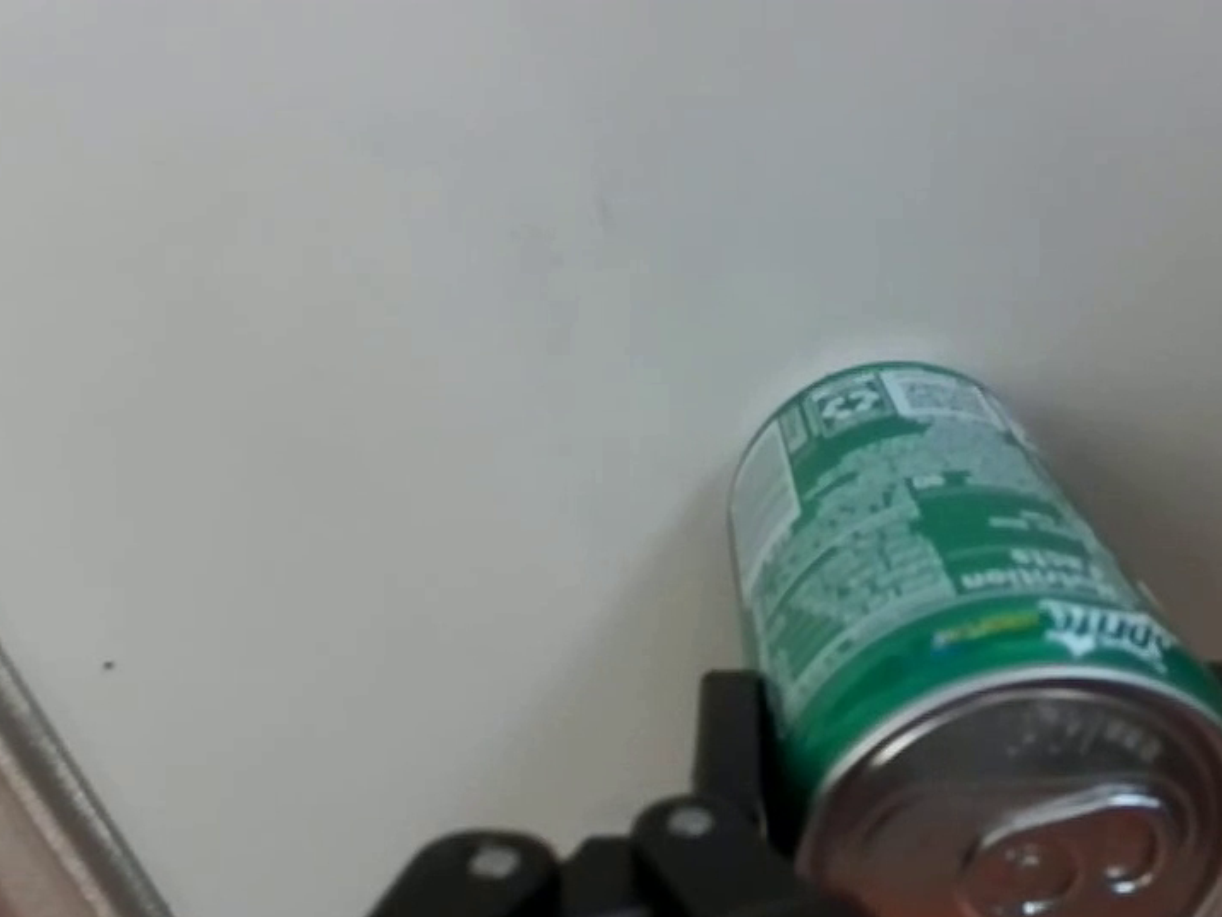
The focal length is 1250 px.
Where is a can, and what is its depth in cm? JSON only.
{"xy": [1016, 757], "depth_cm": 13.6}
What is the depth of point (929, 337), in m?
0.216
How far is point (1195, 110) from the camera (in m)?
0.201
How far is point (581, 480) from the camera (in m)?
0.223
